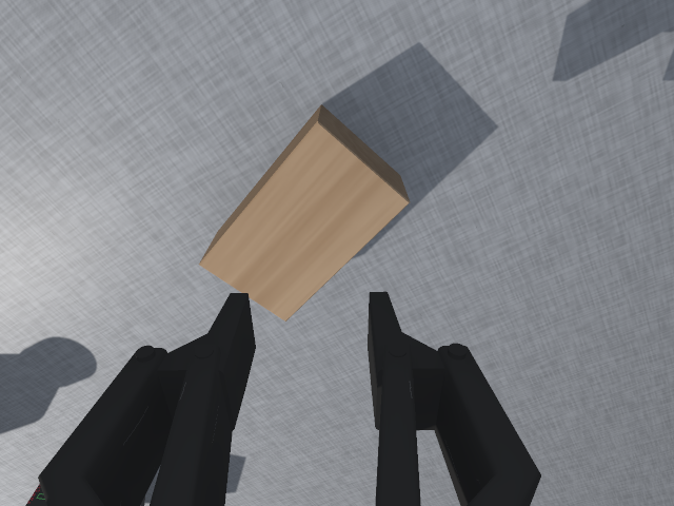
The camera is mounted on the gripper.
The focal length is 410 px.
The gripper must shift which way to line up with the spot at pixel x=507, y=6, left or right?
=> right
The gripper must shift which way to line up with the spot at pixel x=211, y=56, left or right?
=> left
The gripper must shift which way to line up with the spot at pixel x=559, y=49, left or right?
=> right
